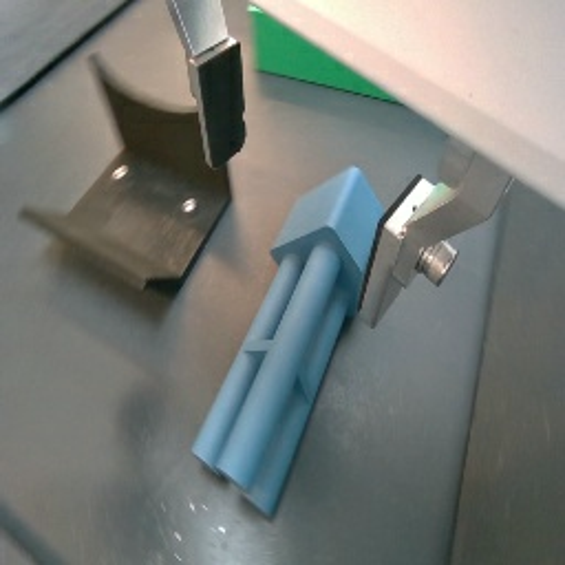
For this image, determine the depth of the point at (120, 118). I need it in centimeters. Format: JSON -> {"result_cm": 29.9}
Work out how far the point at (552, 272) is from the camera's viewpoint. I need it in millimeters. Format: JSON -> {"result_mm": 210}
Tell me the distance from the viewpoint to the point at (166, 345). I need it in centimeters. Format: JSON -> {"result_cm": 24.0}
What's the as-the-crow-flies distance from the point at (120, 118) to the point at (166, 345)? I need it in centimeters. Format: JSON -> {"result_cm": 16.4}
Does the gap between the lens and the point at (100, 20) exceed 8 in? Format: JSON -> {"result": true}
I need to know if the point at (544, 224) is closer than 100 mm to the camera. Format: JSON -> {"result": false}
